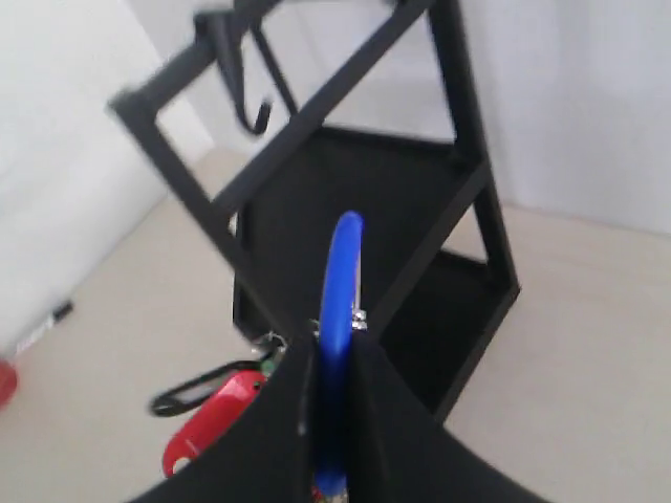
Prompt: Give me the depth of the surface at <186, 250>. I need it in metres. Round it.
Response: The camera is 0.84m from the surface at <186, 250>.

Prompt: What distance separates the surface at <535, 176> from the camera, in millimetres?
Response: Estimated at 564mm.

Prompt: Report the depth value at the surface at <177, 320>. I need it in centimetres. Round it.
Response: 72cm, roughly.

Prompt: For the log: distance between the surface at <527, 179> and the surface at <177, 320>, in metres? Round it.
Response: ~0.49m

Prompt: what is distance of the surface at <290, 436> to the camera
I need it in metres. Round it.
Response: I'd say 0.07m.

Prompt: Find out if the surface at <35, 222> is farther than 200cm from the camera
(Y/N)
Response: N.

